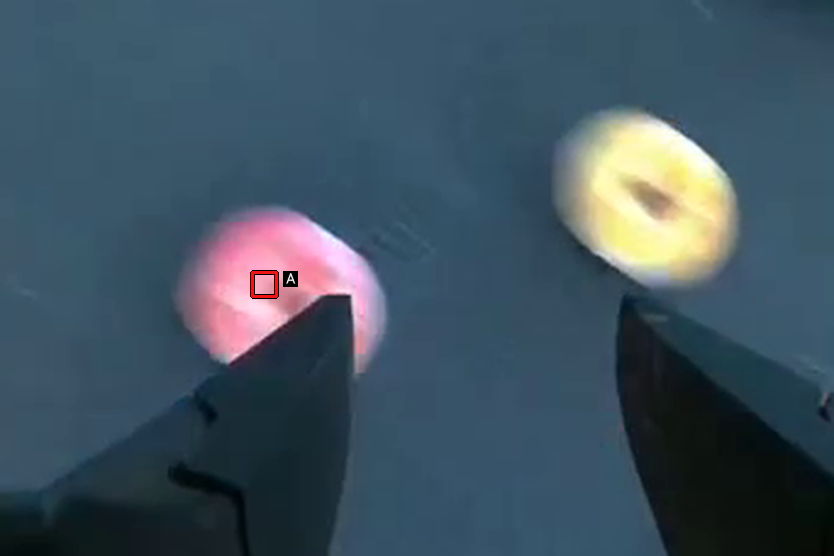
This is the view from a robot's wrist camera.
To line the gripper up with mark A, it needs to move 5 cm to the left.
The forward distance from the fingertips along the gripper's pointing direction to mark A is 11 cm.
